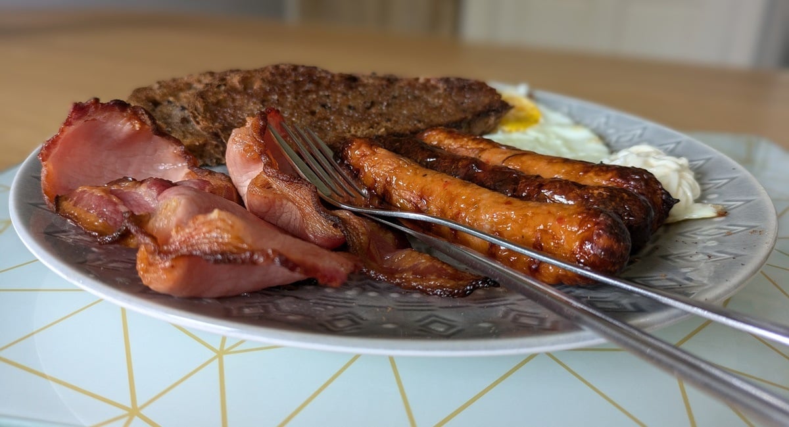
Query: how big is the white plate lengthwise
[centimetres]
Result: About 22.1 centimetres
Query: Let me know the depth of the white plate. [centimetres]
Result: About 23.9 centimetres
